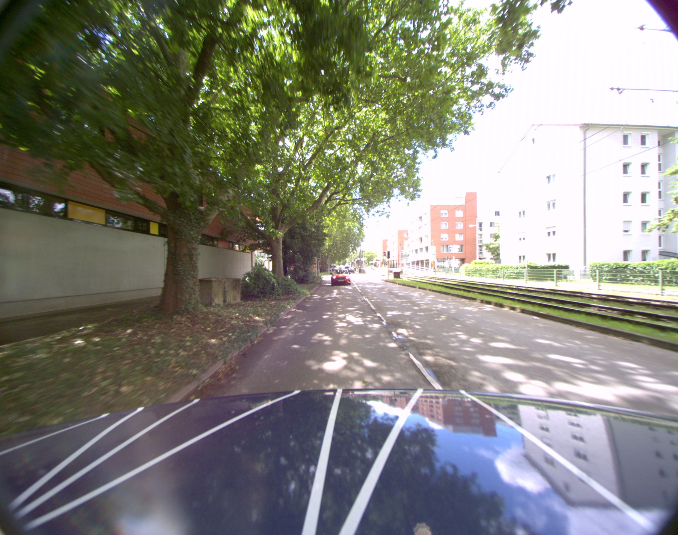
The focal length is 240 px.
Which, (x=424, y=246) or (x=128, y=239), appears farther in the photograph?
(x=424, y=246)

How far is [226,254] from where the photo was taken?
19.4 meters

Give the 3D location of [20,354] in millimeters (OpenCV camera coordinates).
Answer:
(-5619, 1489, 4181)

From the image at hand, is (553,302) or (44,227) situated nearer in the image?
(44,227)

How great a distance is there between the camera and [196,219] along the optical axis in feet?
19.4

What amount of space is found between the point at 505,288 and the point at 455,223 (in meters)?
44.8

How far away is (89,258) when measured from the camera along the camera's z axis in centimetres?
894

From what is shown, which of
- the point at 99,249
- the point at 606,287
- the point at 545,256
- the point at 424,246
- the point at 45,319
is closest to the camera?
the point at 45,319

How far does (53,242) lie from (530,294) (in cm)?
2105

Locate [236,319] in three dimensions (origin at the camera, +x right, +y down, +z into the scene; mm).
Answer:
(-2852, 1349, 6538)

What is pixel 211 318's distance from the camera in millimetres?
5922

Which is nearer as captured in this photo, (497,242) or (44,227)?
(44,227)

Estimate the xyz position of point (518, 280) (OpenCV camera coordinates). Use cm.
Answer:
(1608, 90, 2156)

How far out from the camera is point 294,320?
25.2 feet

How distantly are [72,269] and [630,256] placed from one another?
39.5 m

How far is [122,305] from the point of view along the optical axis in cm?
990

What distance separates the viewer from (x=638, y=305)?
31.9 ft

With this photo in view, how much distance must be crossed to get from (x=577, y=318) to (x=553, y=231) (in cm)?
2376

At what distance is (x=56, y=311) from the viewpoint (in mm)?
7893

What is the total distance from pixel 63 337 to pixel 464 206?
209 feet

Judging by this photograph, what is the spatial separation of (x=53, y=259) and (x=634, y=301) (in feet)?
72.0

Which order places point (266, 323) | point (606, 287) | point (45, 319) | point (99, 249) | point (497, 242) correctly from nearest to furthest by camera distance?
point (266, 323)
point (45, 319)
point (99, 249)
point (606, 287)
point (497, 242)

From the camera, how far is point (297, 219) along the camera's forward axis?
42.2 ft
